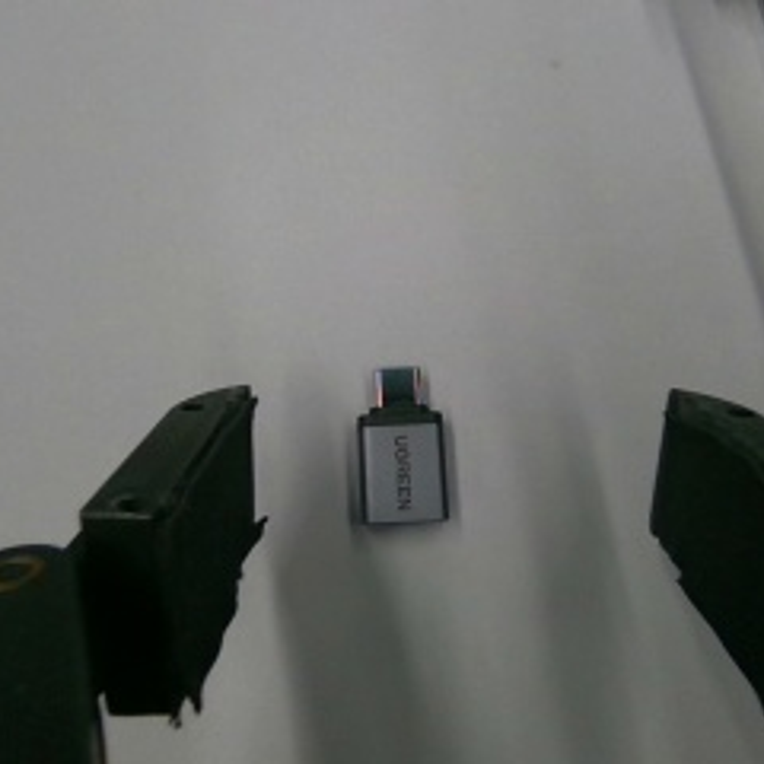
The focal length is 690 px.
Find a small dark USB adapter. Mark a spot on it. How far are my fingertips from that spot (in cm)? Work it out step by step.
Where the fingertips would meet: pixel (442, 422), depth ≈ 11.2 cm
Small dark USB adapter: pixel (405, 495), depth ≈ 11.3 cm
Forward = object depth - fingertip depth = 11.3 - 11.2 = 0.1 cm
Right of the fingertips ≈ -0.6 cm
Down from the fingertips ≈ 1.2 cm
Straight-line distance = √(forward² + right² + down²) = √(0.1² + (-0.6)² + 1.2²) = 1.3 cm
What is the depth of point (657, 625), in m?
0.115
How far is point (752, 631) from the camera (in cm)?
7.5
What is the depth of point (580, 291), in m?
0.128
